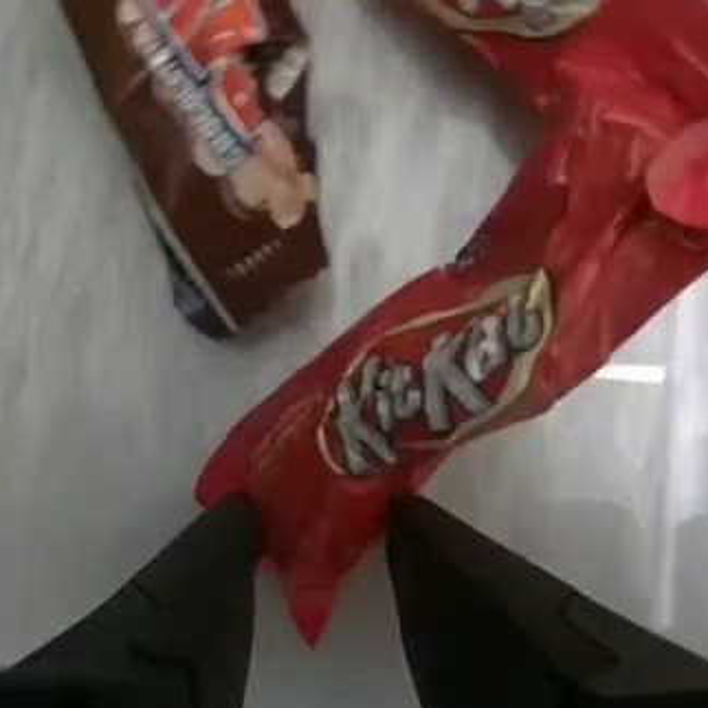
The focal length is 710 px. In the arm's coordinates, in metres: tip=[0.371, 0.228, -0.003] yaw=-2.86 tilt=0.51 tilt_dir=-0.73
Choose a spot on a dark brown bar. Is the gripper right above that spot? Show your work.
Dark brown bar: at (198, 111)
Going straight down, the gripper lands at: (331, 518)
Offset right in the picture ≈ -0.010 m
Offset up in the picture ≈ 0.052 m
Picture right, in the arm's axes = (cos(yaw), sin(yaw)) = (cos(-2.86), sin(-2.86)) = (-0.961, -0.278)
Picture up, in the arm's axes = (-sin(yaw), cos(yaw)) = (0.278, -0.961)
Move = offset right * picture right + offset up * picture up = -0.010 * (-0.961, -0.278) + 0.052 * (0.278, -0.961) = (0.024, -0.047) m
Goal = tip + move = (0.371, 0.228) + (0.024, -0.047) = (0.395, 0.181) m
Distance to move = sqrt(0.024^2 + (-0.047)^2) = 0.053 m
Lined up (within 0.02 m)? 0.053 >= 0.02, so no
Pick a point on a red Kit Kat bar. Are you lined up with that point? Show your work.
Red Kit Kat bar: at (460, 383)
Going straight down, the gripper lands at: (331, 518)
Offset right in the picture ≈ 0.020 m
Offset up in the picture ≈ 0.019 m
Picture right, in the arm's axes = (cos(yaw), sin(yaw)) = (cos(-2.86), sin(-2.86)) = (-0.961, -0.278)
Picture up, in the arm's axes = (-sin(yaw), cos(yaw)) = (0.278, -0.961)
Move = offset right * picture right + offset up * picture up = 0.020 * (-0.961, -0.278) + 0.019 * (0.278, -0.961) = (-0.014, -0.024) m
Goal = tip + move = (0.371, 0.228) + (-0.014, -0.024) = (0.357, 0.204) m
Distance to move = sqrt((-0.014)^2 + (-0.024)^2) = 0.028 m
Lined up (within 0.02 m)? 0.028 >= 0.02, so no
